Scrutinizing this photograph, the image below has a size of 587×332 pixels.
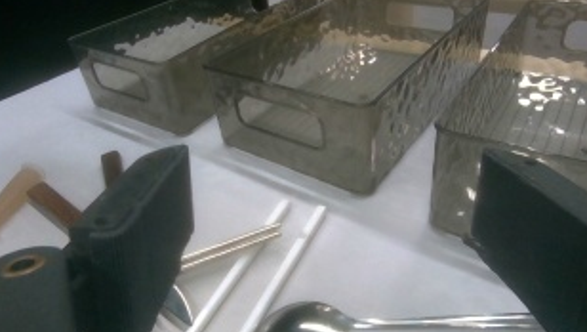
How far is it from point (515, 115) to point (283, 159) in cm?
21.4

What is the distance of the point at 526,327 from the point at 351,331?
0.088 meters

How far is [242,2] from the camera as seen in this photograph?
1.935ft

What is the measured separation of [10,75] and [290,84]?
506mm

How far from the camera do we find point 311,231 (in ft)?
0.916

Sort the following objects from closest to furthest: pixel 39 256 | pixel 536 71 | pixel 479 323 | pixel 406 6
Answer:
pixel 39 256
pixel 479 323
pixel 536 71
pixel 406 6

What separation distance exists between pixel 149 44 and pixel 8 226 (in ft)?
0.893

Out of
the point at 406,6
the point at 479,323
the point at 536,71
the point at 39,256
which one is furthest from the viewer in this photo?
the point at 406,6

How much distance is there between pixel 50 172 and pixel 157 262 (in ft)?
1.123

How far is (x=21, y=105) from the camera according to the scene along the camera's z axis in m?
0.482

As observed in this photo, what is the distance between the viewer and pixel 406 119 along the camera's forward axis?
314 mm

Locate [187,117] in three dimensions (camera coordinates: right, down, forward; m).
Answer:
(-0.100, -0.046, 0.389)

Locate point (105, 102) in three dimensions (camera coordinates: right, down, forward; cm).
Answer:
(-20.1, -6.9, 44.1)

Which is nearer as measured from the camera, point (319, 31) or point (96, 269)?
point (96, 269)

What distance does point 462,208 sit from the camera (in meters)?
0.247

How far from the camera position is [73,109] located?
0.461m

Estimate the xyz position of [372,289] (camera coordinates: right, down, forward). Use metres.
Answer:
(0.045, 0.070, 0.240)

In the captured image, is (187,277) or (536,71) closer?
(187,277)

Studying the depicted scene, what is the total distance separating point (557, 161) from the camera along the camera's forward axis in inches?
7.75

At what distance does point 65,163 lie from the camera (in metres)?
0.377

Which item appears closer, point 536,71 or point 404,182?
point 404,182

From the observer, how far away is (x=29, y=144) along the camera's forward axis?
0.409 m

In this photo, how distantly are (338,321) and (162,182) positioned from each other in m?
0.166
